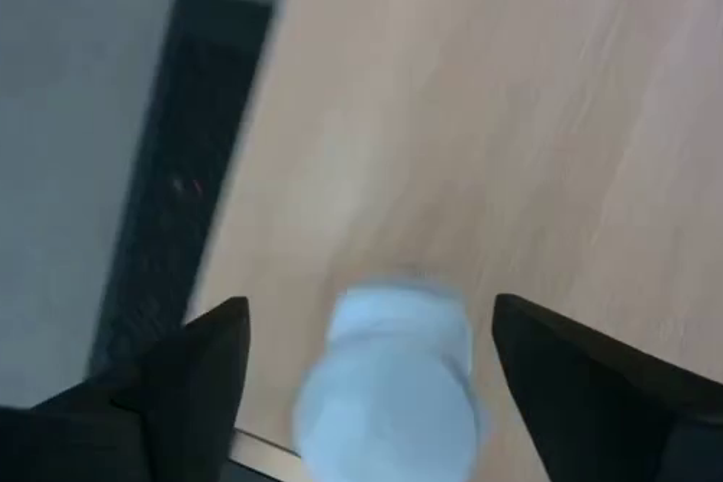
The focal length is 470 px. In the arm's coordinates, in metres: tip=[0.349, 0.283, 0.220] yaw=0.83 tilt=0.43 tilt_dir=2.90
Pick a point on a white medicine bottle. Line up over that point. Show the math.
White medicine bottle: pixel (391, 390)
Going straight down, the gripper lands at: (371, 318)
Gap right in the picture ≈ 0.006 m
Gap up in the picture ≈ -0.014 m
Picture right, in the arm's axes = (cos(yaw), sin(yaw)) = (cos(0.83), sin(0.83)) = (0.675, 0.738)
Picture up, in the arm's axes = (-sin(yaw), cos(yaw)) = (-0.738, 0.675)
Move = gap right · picture right + gap up · picture up = 0.006 · (0.675, 0.738) + (-0.014) · (-0.738, 0.675) = (0.014, -0.005) m
Target = tip + move = (0.349, 0.283) + (0.014, -0.005) = (0.363, 0.278) m
Length of the move = √(0.014² + (-0.005)²) = 0.015 m
Lined up before the move (within 0.02 m)? 0.015 < 0.02, so yes
